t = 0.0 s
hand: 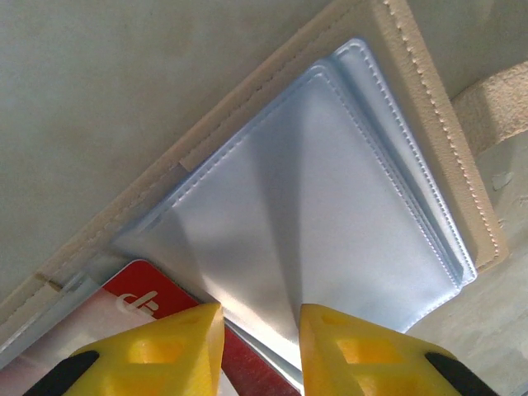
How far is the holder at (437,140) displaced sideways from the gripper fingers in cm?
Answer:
4.8 cm to the right, roughly.
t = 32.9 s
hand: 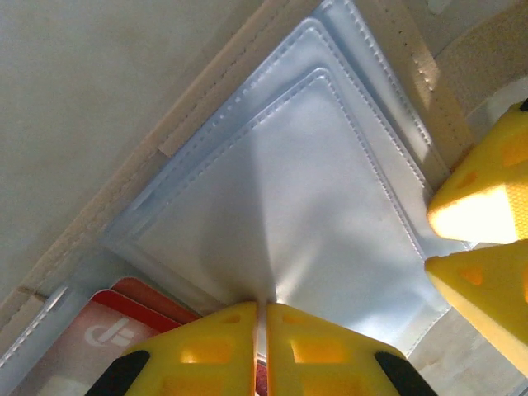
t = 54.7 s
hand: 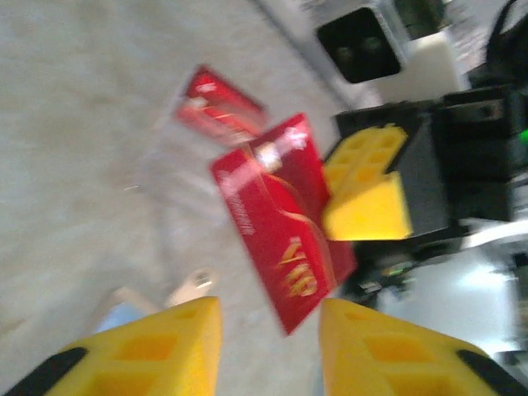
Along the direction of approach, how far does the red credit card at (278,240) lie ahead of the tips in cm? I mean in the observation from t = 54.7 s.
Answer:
About 5.0 cm.
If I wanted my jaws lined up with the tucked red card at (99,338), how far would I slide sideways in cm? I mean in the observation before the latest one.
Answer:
Close to 4.1 cm to the left.
